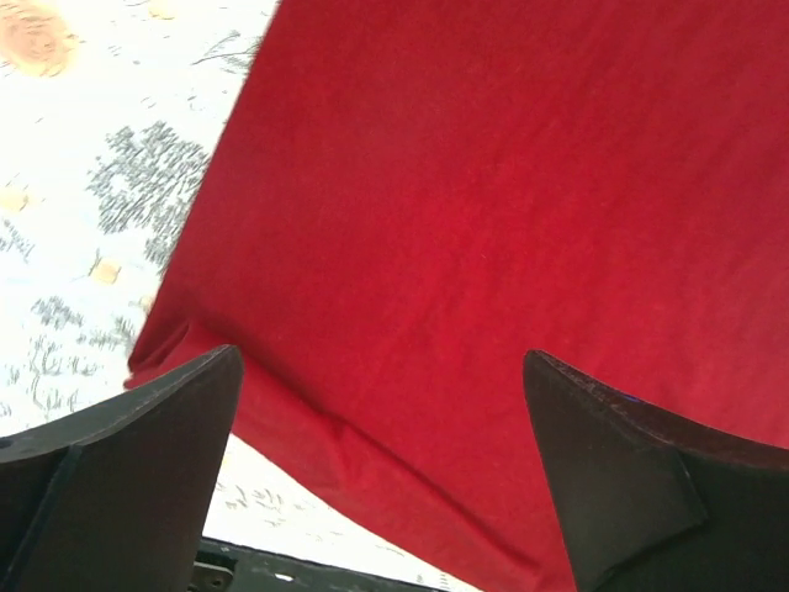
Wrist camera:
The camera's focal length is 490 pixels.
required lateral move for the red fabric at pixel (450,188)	right
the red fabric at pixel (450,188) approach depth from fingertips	4.4 inches
